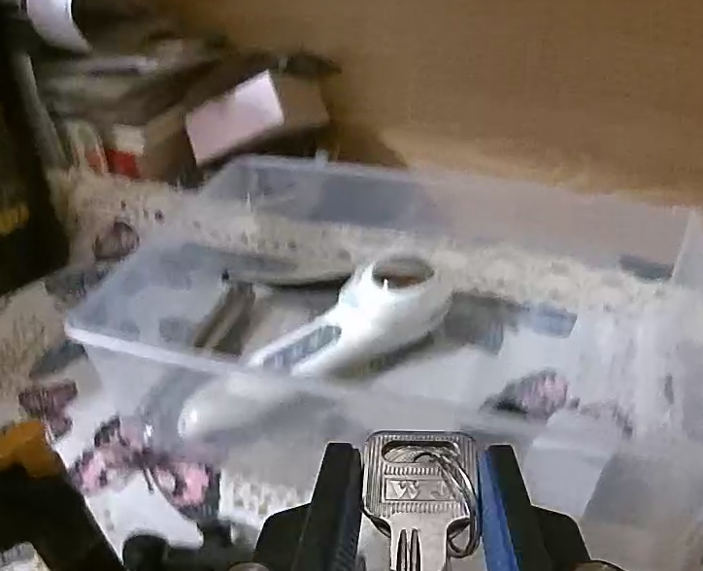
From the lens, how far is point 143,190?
14.87 inches

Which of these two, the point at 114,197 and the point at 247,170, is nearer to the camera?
the point at 247,170

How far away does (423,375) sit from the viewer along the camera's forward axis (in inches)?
11.37

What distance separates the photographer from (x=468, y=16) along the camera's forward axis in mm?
345

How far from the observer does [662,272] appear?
0.30 meters

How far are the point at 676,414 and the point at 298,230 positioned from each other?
23.8cm

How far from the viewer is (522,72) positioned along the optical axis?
352 millimetres

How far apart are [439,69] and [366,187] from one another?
113 millimetres

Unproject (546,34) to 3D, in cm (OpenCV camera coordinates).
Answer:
(11.6, -15.6, 33.1)

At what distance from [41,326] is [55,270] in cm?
7.4

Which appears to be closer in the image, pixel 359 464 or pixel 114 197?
pixel 359 464

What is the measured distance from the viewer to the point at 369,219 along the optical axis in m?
0.35

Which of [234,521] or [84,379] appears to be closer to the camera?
[234,521]

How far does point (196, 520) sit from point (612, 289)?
0.25 meters

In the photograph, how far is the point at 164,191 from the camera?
374 mm

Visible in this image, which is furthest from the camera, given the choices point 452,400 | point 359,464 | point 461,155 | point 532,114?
point 461,155

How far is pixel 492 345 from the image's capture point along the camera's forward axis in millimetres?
304

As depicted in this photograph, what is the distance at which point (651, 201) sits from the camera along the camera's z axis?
360 millimetres

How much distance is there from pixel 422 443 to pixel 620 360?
0.20 meters

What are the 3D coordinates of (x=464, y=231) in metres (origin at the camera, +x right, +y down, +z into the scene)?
(0.063, -0.031, 0.333)

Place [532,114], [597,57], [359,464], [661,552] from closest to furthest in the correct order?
[359,464]
[661,552]
[597,57]
[532,114]

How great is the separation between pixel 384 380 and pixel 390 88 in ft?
0.69

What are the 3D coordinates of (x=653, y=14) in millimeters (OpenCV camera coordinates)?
(173, -164, 295)
